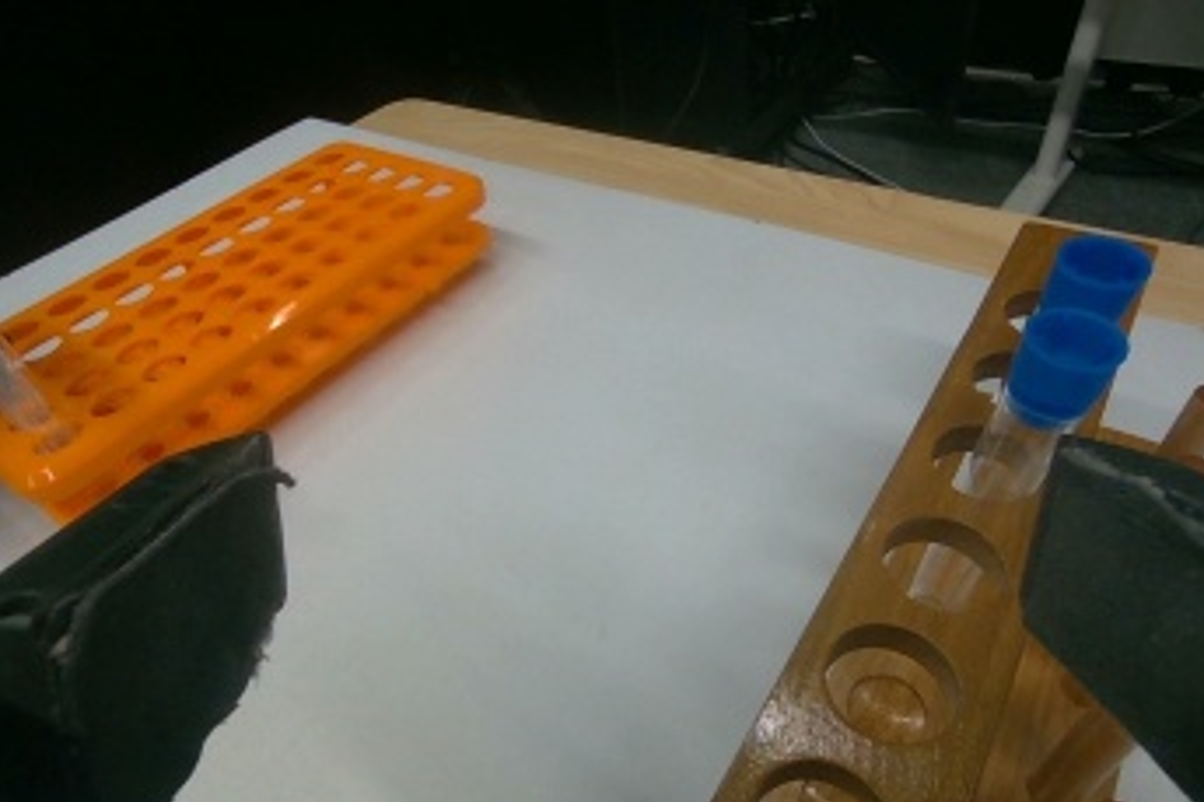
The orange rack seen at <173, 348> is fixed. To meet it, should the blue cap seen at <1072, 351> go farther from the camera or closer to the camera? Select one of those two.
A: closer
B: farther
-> B: farther
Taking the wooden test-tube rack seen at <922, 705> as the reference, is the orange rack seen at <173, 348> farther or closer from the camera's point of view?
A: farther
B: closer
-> A: farther
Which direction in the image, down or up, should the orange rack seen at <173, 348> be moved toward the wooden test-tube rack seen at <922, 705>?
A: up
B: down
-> B: down
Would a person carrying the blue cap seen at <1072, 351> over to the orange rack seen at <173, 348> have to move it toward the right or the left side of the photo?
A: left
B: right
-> A: left
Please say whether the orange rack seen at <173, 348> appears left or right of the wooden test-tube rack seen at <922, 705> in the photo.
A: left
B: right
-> A: left
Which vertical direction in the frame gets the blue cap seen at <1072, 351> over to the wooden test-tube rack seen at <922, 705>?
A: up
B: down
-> B: down
